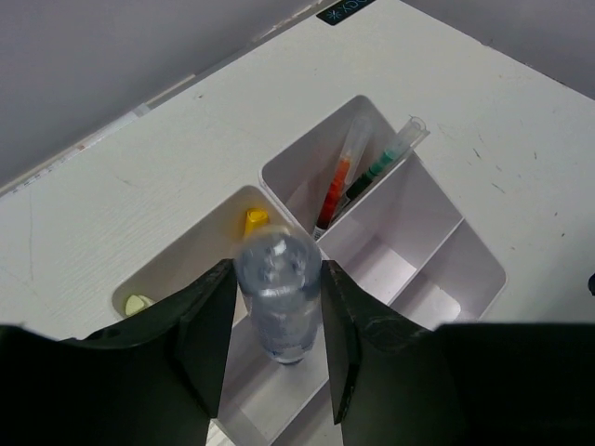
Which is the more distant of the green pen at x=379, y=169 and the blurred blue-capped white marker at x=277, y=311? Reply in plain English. Seen from the camera, of the green pen at x=379, y=169 and the blurred blue-capped white marker at x=277, y=311 the further one is the green pen.
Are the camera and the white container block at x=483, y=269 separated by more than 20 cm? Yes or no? Yes
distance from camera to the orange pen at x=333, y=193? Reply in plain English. Seen from the camera, the orange pen at x=333, y=193 lies at a depth of 0.26 m.
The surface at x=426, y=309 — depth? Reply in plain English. Along the camera's viewing axis, the surface at x=426, y=309 is 0.30 m out.
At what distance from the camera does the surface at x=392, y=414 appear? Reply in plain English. The camera sees the surface at x=392, y=414 at a depth of 0.05 m.
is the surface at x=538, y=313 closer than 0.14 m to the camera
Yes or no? No
